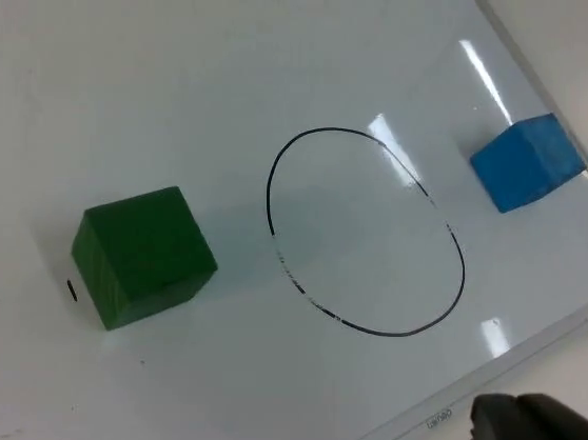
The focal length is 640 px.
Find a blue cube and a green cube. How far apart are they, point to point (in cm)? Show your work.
Blue cube: at (528, 161), depth: about 46.8 cm
Green cube: at (142, 256), depth: about 30.2 cm
Difference across the image: about 25.7 cm
Depth difference = 46.8 - 30.2 = 16.6 cm
Total distance = sqrt(difference across the image^2 + depth difference^2) = sqrt(25.7^2 + 16.6^2) = 30.6 cm
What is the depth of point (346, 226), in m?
0.432
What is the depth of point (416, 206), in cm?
46.6
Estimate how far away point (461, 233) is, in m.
0.472
